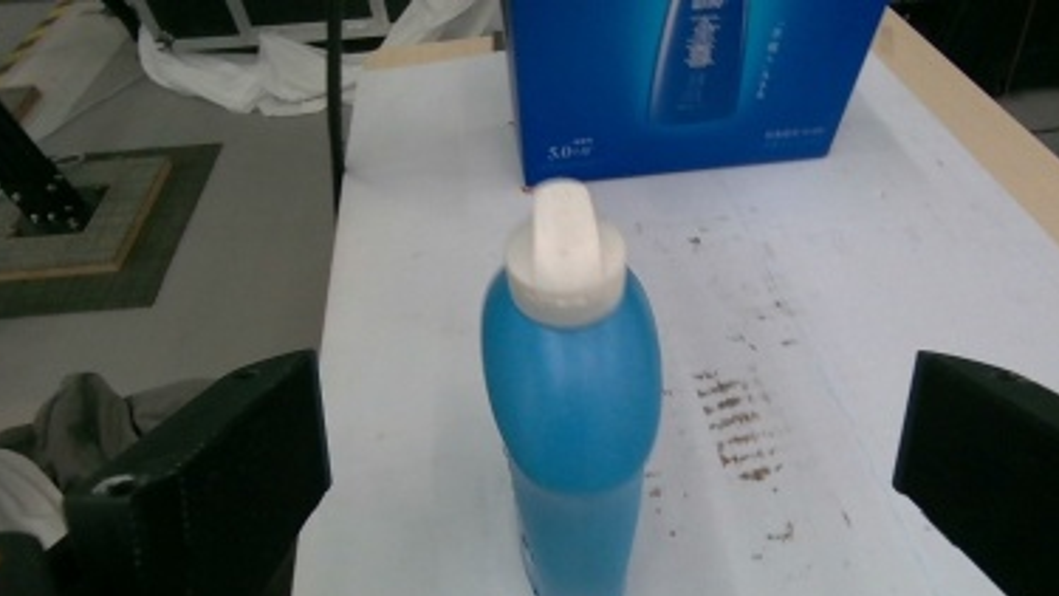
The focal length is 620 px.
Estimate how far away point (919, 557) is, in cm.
29.3
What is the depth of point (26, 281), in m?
1.35
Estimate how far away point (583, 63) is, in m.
0.40
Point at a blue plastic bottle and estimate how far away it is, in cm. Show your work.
Position in the image: (571, 360)
Edges: (489, 399), (659, 399)
Span in pixels = 659 - 489 = 170 px
True span ~ 4.7 cm
Depth = focal length * true span / span in pixels = 620 * 4.7 / 170 = 17.1 cm
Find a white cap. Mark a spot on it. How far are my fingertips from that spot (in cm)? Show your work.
Where the fingertips would meet: pixel (601, 374), depth ~ 11.2 cm
White cap: pixel (563, 266), depth ~ 15.4 cm
Ahead = object depth - fingertip depth = 15.4 - 11.2 = 4.2 cm
Right of the fingertips ~ -0.6 cm
Down from the fingertips ~ -2.4 cm
Straight-line distance = sqrt(ahead**2 + right**2 + down**2) = sqrt(4.2**2 + (-0.6)**2 + (-2.4)**2) = 4.9 cm
